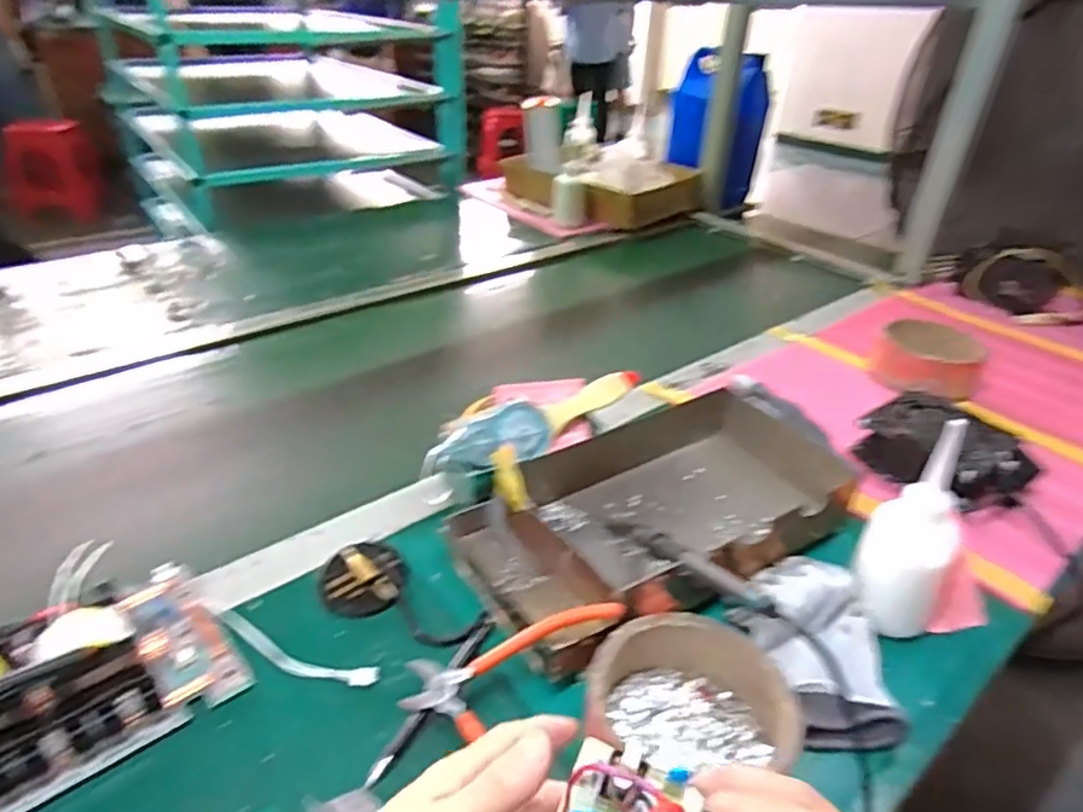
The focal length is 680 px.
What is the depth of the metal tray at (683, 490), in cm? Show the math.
Opposite edges: (483, 606), (803, 430)
Physical size: about 32.0 cm
Apparent size = sqrt((803 - 483)^2 + (606 - 430)^2) = 365 px
Depth = focal length * physical size / apparent size = 680 * 32.0 / 365 = 59.6 cm
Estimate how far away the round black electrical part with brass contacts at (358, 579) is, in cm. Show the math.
Opposite edges: (319, 579), (407, 579)
Physical size: about 7.0 cm
Apparent size = 407 - 319 = 88 px
Depth = focal length * physical size / apparent size = 680 * 7.0 / 88 = 54.1 cm
